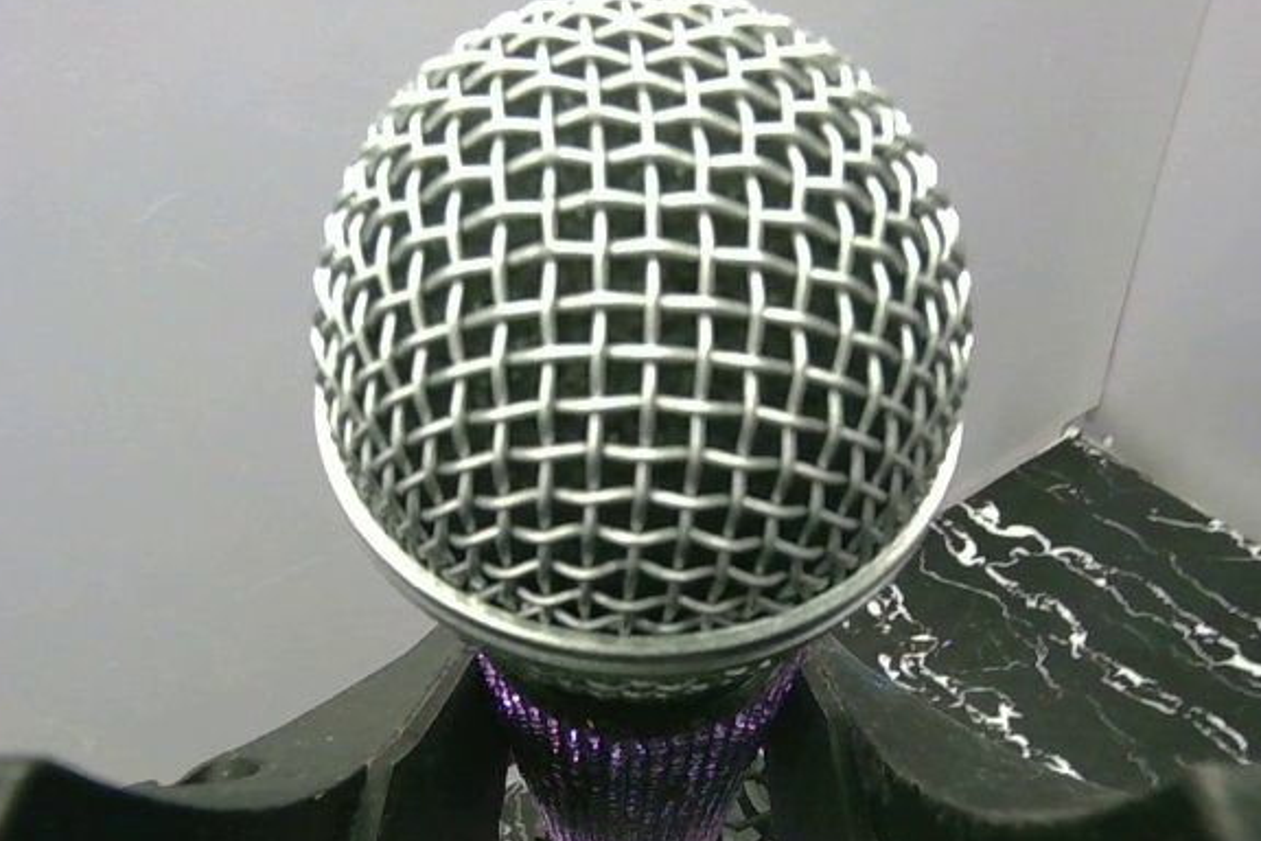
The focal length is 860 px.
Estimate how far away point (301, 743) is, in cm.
8.1
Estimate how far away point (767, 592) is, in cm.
6.6
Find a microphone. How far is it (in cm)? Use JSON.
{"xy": [644, 329], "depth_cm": 5.7}
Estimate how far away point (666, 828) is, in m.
0.124
